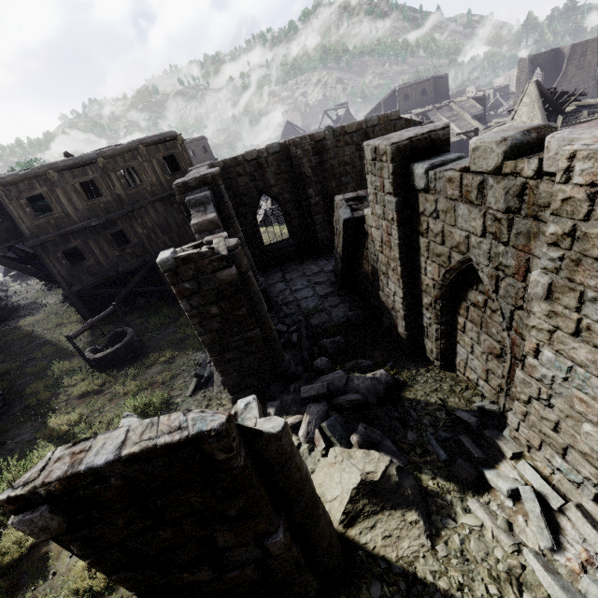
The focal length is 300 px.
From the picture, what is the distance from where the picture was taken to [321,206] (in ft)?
51.8

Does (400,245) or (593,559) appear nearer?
(593,559)

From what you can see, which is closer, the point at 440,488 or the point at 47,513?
the point at 47,513

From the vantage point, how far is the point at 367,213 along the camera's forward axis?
8688 millimetres

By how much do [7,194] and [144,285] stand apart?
806cm

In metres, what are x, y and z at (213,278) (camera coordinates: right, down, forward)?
(-1.78, -0.42, 6.23)

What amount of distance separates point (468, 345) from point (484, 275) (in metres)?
2.24

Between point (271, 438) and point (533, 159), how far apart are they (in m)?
4.27

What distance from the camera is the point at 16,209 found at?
1410cm

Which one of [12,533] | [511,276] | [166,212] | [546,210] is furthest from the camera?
[166,212]

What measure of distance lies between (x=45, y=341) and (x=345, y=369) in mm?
16478

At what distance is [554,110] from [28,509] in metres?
37.9

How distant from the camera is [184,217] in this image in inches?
733

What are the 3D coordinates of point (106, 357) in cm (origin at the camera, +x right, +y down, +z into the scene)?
(-770, 233, 1193)

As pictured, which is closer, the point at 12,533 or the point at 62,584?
the point at 62,584

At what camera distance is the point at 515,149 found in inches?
152

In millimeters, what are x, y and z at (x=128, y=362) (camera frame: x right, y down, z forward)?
(-7111, 2630, 12469)

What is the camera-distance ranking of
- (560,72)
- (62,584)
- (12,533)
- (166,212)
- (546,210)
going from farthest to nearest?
1. (560,72)
2. (166,212)
3. (12,533)
4. (62,584)
5. (546,210)

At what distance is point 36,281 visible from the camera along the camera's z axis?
30891 millimetres

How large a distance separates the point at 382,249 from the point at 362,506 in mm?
5619

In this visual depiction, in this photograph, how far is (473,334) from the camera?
6.27 metres

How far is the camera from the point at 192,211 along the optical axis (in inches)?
382

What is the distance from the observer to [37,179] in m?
14.3
